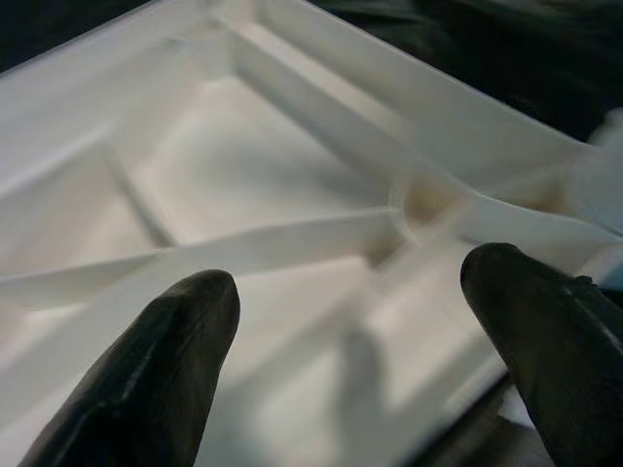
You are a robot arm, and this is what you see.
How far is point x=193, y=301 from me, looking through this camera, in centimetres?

Roughly 7.6 centimetres.

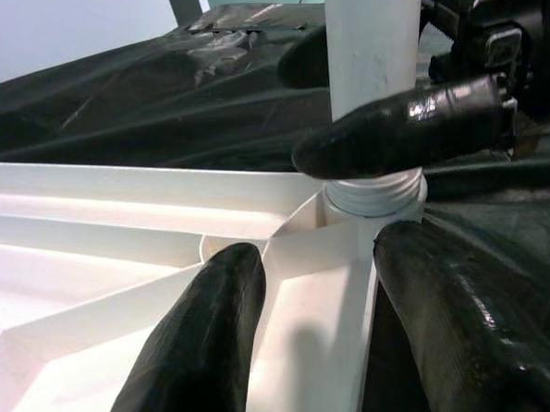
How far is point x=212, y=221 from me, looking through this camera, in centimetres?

Roughly 22.8 centimetres.

